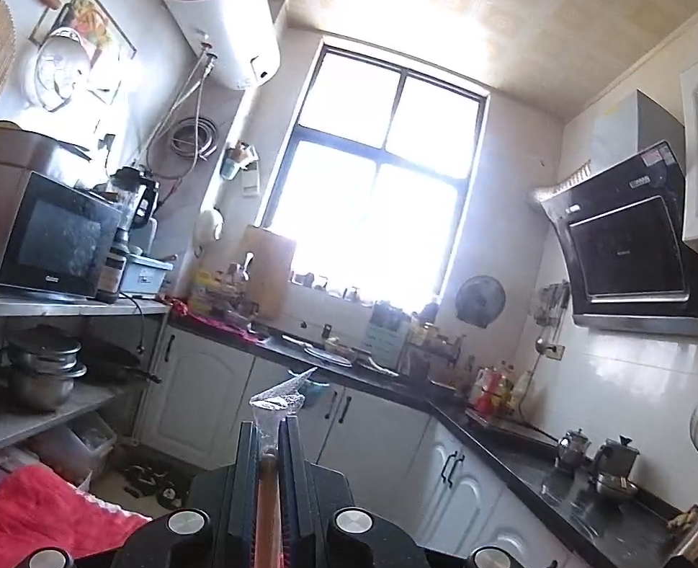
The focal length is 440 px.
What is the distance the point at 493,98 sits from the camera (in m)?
2.698

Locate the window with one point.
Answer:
(378, 191)

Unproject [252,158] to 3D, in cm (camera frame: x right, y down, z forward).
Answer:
(-51.2, -70.2, 236.6)

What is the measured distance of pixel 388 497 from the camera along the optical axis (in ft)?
6.159

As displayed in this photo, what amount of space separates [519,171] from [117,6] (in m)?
2.372

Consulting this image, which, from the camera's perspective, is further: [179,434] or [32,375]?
[179,434]

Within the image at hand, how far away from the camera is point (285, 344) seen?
6.919 feet

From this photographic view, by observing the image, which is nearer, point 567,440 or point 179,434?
point 567,440

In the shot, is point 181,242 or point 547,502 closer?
point 547,502

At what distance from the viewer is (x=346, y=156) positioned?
266.8 centimetres

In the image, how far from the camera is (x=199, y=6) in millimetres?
1423

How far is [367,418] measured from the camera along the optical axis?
1889mm

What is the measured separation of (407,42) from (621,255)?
6.080ft

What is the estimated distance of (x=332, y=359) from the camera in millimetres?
2060

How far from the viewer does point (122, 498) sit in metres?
1.426

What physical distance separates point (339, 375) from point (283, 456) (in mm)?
1822

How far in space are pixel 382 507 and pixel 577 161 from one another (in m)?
2.222

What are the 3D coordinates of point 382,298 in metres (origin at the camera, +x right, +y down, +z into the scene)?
(0.193, 0.081, 2.528)
